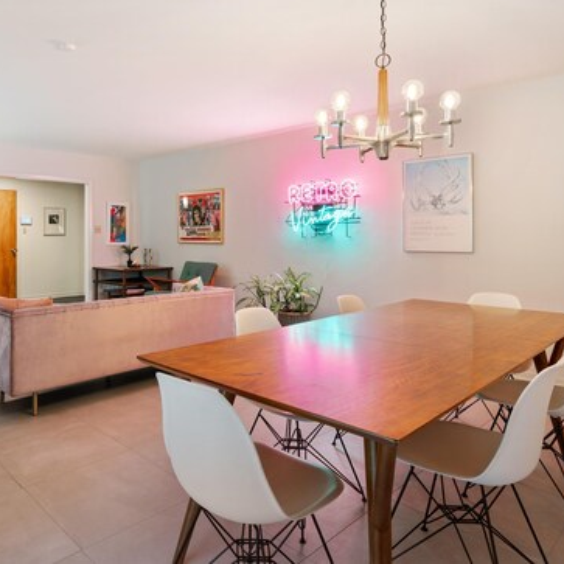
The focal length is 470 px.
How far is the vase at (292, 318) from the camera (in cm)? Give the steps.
Endpoints: (277, 318), (311, 318)
Real span ≈ 36.3 cm
Span in pixels = 311 − 277 = 34 px
Depth = focal length × real span / span in pixels = 470 × 36.3 / 34 = 501.8 cm
